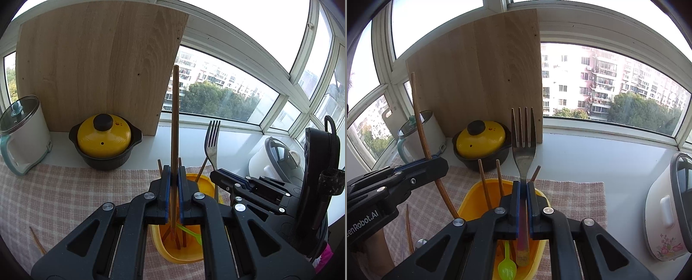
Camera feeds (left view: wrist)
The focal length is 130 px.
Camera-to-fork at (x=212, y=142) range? Close to 0.181 m.
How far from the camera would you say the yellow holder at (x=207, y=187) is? Depth: 0.225 m.
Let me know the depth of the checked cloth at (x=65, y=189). That's 0.228 m.
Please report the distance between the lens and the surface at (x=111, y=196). Estimated at 0.271 m.
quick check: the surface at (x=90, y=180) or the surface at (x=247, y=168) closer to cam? The surface at (x=90, y=180), by the look of it.
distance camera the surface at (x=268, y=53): Estimated at 0.423 m.
